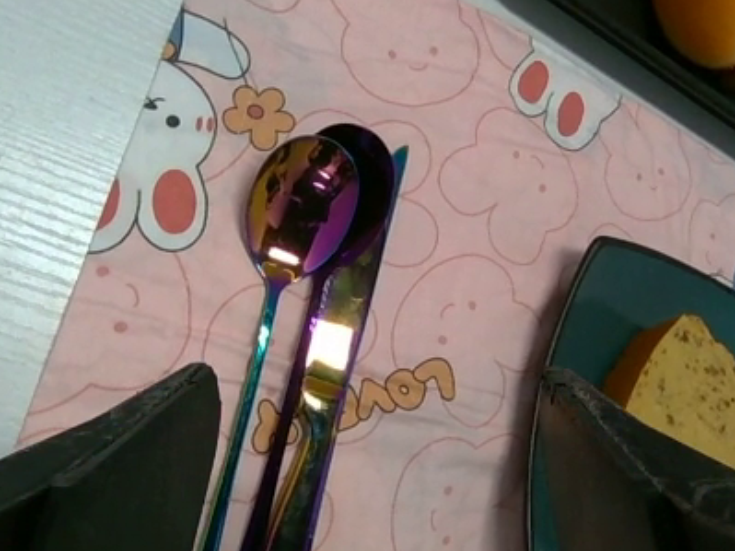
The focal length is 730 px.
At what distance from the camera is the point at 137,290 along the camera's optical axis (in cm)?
24.8

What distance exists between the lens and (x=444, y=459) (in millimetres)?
293

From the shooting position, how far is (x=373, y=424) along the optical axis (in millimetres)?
281

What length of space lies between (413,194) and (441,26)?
8.1cm

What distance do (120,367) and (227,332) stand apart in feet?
0.125

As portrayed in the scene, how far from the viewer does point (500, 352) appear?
1.026 ft

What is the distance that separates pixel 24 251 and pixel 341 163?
10.7 cm

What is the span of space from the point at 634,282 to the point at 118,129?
0.232 metres

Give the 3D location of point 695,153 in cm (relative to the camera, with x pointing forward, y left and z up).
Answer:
(40.0, -18.5, 6.8)

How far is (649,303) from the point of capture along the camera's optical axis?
0.339 meters

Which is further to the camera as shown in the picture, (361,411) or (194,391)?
(361,411)

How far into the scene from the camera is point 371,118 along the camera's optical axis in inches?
11.88

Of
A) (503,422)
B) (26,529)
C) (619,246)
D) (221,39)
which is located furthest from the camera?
(619,246)

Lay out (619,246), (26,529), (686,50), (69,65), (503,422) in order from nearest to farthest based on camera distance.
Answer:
(26,529) < (69,65) < (503,422) < (619,246) < (686,50)

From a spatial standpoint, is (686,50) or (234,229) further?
(686,50)

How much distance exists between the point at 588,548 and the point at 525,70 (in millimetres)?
281

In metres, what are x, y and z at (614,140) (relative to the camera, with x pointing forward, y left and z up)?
(0.369, -0.127, 0.069)

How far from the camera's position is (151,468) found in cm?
11.1

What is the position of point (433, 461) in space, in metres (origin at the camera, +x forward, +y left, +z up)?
(0.290, -0.027, -0.076)

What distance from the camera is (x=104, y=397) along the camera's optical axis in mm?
238

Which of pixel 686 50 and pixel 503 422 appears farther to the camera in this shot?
pixel 686 50

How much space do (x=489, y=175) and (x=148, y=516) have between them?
24.7 cm

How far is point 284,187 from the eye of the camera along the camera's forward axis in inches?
9.98
